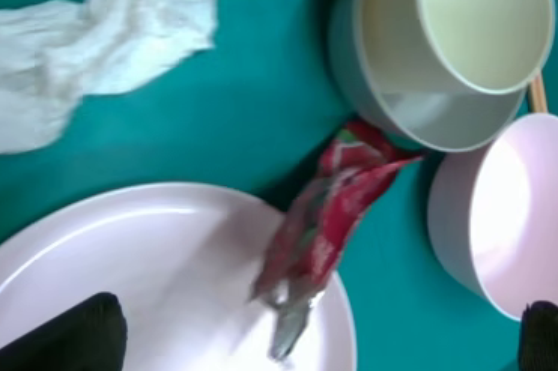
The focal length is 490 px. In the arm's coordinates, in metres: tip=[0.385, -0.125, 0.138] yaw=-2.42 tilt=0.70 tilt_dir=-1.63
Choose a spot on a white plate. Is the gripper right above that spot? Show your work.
White plate: pixel (158, 244)
Going straight down, the gripper lands at: (164, 229)
Offset right in the image ~ -0.002 m
Offset up in the image ~ -0.006 m
Image right, in the arm's axes = (cos(yaw), sin(yaw)) = (cos(-2.42), sin(-2.42)) = (-0.751, -0.661)
Image up, in the arm's axes = (-sin(yaw), cos(yaw)) = (0.661, -0.751)
Move = offset right * image right + offset up * image up = -0.002 * (-0.751, -0.661) + (-0.006) * (0.661, -0.751) = (-0.002, 0.006) m
Goal = tip + move = (0.385, -0.125) + (-0.002, 0.006) = (0.383, -0.119) m
Length of the move = sqrt((-0.002)**2 + 0.006**2) = 0.006 m
Lined up (within 0.02 m)? 0.006 < 0.02, so yes
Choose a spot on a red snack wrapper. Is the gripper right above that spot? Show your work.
Red snack wrapper: pixel (361, 162)
Going straight down, the gripper lands at: (164, 229)
Offset right in the image ~ 0.089 m
Offset up in the image ~ 0.030 m
Image right, in the arm's axes = (cos(yaw), sin(yaw)) = (cos(-2.42), sin(-2.42)) = (-0.751, -0.661)
Image up, in the arm's axes = (-sin(yaw), cos(yaw)) = (0.661, -0.751)
Move = offset right * image right + offset up * image up = 0.089 * (-0.751, -0.661) + 0.030 * (0.661, -0.751) = (-0.047, -0.081) m
Goal = tip + move = (0.385, -0.125) + (-0.047, -0.081) = (0.338, -0.206) m
Length of the move = sqrt((-0.047)**2 + (-0.081)**2) = 0.094 m
Lined up (within 0.02 m)? 0.094 >= 0.02, so no
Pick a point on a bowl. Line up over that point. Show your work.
Bowl: pixel (515, 193)
Going straight down, the gripper lands at: (164, 229)
Offset right in the image ~ 0.232 m
Offset up in the image ~ 0.009 m
Image right, in the arm's axes = (cos(yaw), sin(yaw)) = (cos(-2.42), sin(-2.42)) = (-0.751, -0.661)
Image up, in the arm's axes = (-sin(yaw), cos(yaw)) = (0.661, -0.751)
Move = offset right * image right + offset up * image up = 0.232 * (-0.751, -0.661) + 0.009 * (0.661, -0.751) = (-0.168, -0.160) m
Goal = tip + move = (0.385, -0.125) + (-0.168, -0.160) = (0.217, -0.285) m
Length of the move = sqrt((-0.168)**2 + (-0.160)**2) = 0.232 m
Lined up before the move (within 0.02 m)? 0.232 >= 0.02, so no
